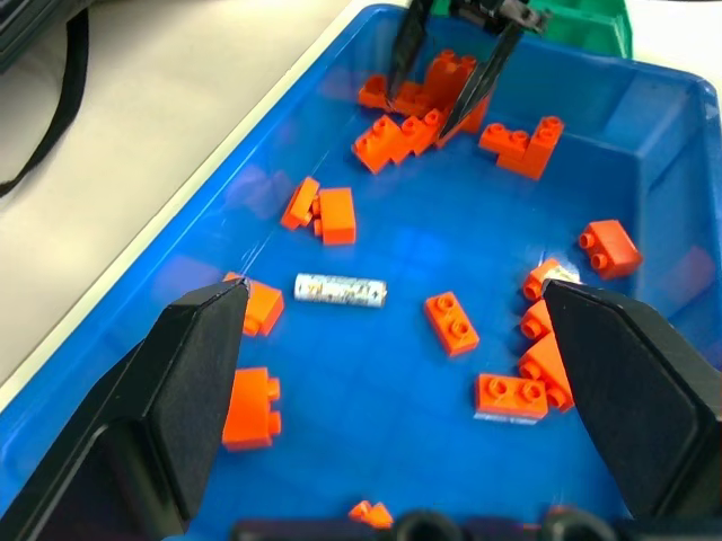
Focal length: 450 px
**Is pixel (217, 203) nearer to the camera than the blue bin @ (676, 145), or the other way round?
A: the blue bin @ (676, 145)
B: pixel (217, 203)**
B

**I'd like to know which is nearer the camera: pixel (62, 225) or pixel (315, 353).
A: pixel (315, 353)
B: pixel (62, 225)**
A

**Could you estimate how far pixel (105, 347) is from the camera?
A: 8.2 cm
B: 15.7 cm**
B

